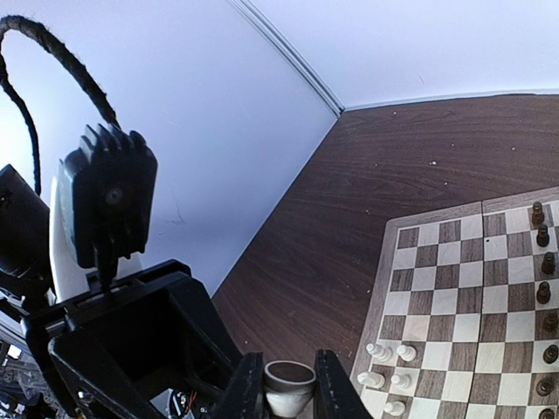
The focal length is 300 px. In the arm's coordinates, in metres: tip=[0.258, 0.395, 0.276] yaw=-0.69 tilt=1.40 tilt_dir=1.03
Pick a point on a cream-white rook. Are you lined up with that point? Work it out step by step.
Cream-white rook: at (377, 351)
Where the gripper would land, going straight down: (288, 365)
Error right in the picture ≈ -0.051 m (measured parallel to the ground, though from here the point appears right of the landing spot)
Error up in the picture ≈ 0.087 m
Picture right, in the arm's axes = (cos(yaw), sin(yaw)) = (cos(-0.69), sin(-0.69)) = (0.771, -0.637)
Picture up, in the arm's axes = (-sin(yaw), cos(yaw)) = (0.637, 0.771)
Move = error right · picture right + error up · picture up = -0.051 · (0.771, -0.637) + 0.087 · (0.637, 0.771) = (0.016, 0.100) m
Target = tip + move = (0.258, 0.395) + (0.016, 0.100) = (0.274, 0.495) m
Length of the move = √(0.016² + 0.100²) = 0.101 m
Lined up (within 0.02 m)? 0.101 ≥ 0.02, so no
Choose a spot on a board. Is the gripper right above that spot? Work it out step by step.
Board: at (458, 277)
Where the gripper would land, going straight down: (288, 365)
Error right in the picture ≈ 0.054 m
Error up in the picture ≈ 0.140 m
Picture right, in the arm's axes = (cos(yaw), sin(yaw)) = (cos(-0.69), sin(-0.69)) = (0.771, -0.637)
Picture up, in the arm's axes = (-sin(yaw), cos(yaw)) = (0.637, 0.771)
Move = error right · picture right + error up · picture up = 0.054 · (0.771, -0.637) + 0.140 · (0.637, 0.771) = (0.131, 0.074) m
Target = tip + move = (0.258, 0.395) + (0.131, 0.074) = (0.389, 0.469) m
Length of the move = √(0.131² + 0.074²) = 0.150 m
Lined up (within 0.02 m)? 0.150 ≥ 0.02, so no
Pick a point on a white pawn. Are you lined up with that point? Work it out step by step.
White pawn: at (376, 380)
Where the gripper would land, going straight down: (288, 365)
Error right in the picture ≈ -0.064 m (measured parallel to the ground, though from here the point appears right of the landing spot)
Error up in the picture ≈ 0.061 m (measured parallel to the ground, though from here the point appears below the landing spot)
Picture right, in the arm's axes = (cos(yaw), sin(yaw)) = (cos(-0.69), sin(-0.69)) = (0.771, -0.637)
Picture up, in the arm's axes = (-sin(yaw), cos(yaw)) = (0.637, 0.771)
Move = error right · picture right + error up · picture up = -0.064 · (0.771, -0.637) + 0.061 · (0.637, 0.771) = (-0.010, 0.088) m
Target = tip + move = (0.258, 0.395) + (-0.010, 0.088) = (0.248, 0.483) m
Length of the move = √((-0.010)² + 0.088²) = 0.089 m
Lined up (within 0.02 m)? 0.089 ≥ 0.02, so no
